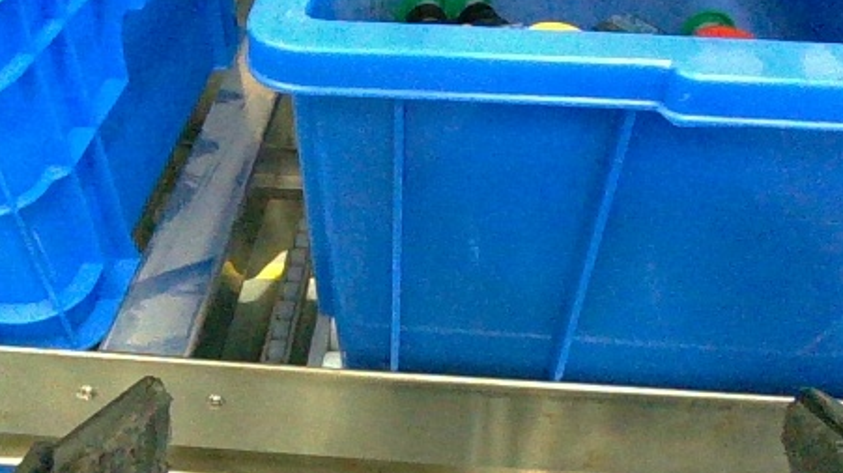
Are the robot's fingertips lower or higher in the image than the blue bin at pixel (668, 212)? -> lower
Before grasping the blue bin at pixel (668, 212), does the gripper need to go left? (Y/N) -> N
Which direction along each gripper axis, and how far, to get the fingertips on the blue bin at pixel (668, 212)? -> right: 77 millimetres, down: 40 millimetres, forward: 132 millimetres
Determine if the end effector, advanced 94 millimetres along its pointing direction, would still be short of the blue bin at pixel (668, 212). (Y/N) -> Y
